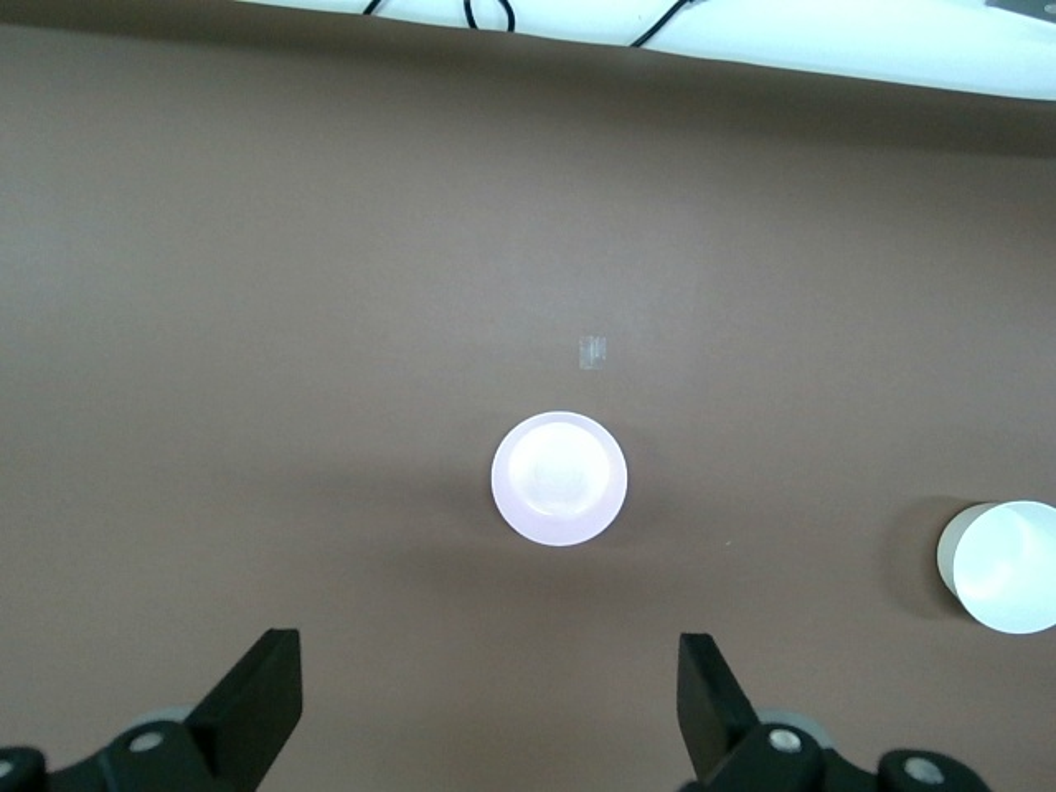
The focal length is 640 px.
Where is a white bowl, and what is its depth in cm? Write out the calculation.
Location: (1000, 566)
Edges: (995, 502), (995, 631)
Apparent size = 631 - 502 = 129 px
True size ~ 11.0 cm
Depth = focal length * true size / apparent size = 640 * 11.0 / 129 = 54.6 cm
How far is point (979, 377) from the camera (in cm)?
58.4
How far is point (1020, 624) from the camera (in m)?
0.545
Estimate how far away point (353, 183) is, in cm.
58.4
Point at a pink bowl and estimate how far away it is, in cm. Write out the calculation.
Location: (558, 477)
Edges: (490, 478), (627, 478)
Apparent size = 627 - 490 = 137 px
True size ~ 12.6 cm
Depth = focal length * true size / apparent size = 640 * 12.6 / 137 = 58.9 cm
